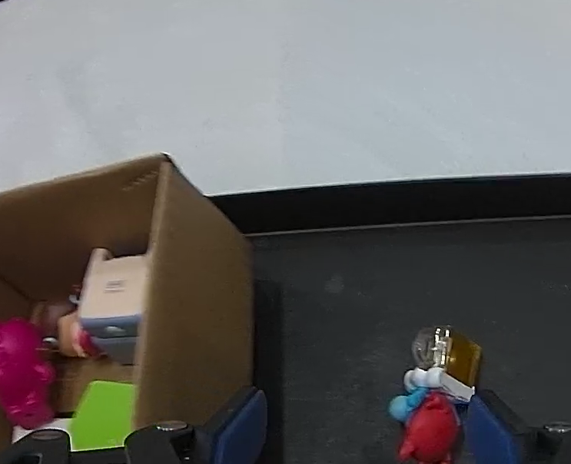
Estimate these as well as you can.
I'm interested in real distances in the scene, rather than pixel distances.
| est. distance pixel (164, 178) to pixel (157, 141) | 0.180 m. |
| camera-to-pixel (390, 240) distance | 0.277 m. |
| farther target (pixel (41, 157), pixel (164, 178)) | Pixel (41, 157). |
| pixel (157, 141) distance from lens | 0.382 m. |
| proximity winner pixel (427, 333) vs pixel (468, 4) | Pixel (427, 333). |
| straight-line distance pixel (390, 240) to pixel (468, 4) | 0.197 m. |
